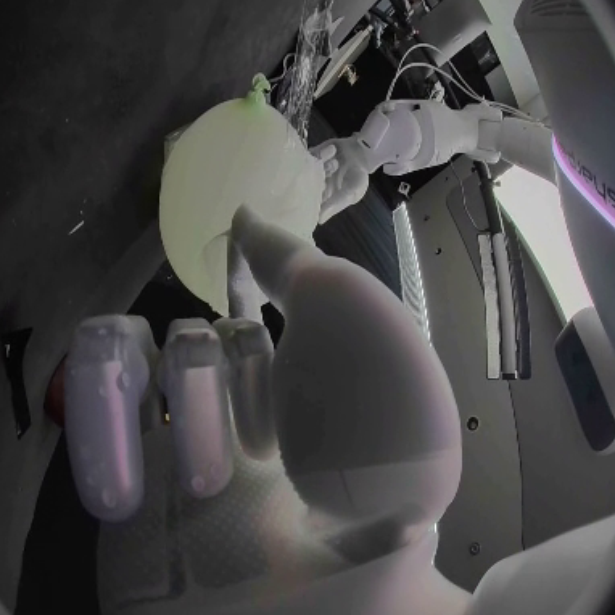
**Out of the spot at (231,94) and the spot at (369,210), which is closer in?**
The spot at (231,94)

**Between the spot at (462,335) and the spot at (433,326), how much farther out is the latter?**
23 centimetres

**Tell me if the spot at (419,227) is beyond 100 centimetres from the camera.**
Yes

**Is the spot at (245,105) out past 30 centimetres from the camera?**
No

